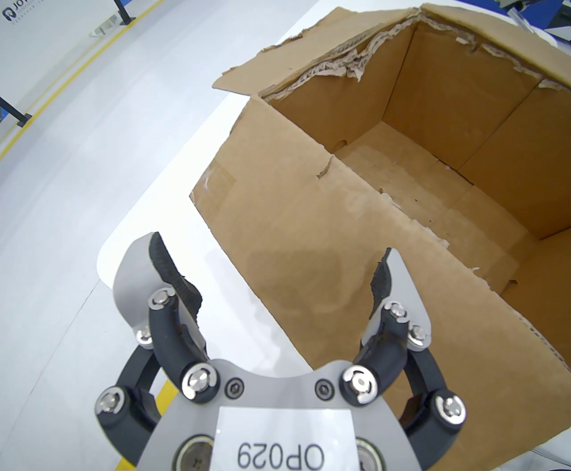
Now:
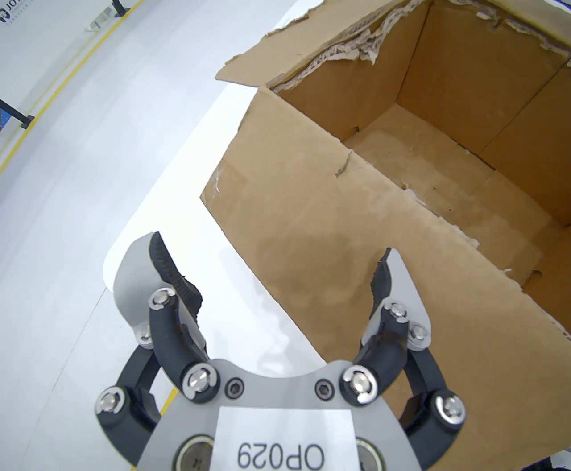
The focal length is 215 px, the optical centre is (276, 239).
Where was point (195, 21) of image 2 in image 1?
[199, 35]
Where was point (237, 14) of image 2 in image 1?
[240, 31]
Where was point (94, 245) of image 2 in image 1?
[82, 246]
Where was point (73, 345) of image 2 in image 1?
[52, 349]
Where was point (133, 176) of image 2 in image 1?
[128, 180]
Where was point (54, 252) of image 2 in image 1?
[40, 252]
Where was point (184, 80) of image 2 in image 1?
[185, 90]
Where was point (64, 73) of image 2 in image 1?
[65, 75]
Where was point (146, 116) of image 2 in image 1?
[145, 122]
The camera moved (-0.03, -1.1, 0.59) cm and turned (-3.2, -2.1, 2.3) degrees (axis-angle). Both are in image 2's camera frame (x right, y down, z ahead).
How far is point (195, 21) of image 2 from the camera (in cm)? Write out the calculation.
In image 1: (199, 35)
Lens distortion: too large to triangulate
Depth ≈ 162.3 cm
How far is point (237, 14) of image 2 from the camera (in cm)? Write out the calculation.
In image 1: (240, 31)
Lens distortion: too large to triangulate
Depth ≈ 154.9 cm
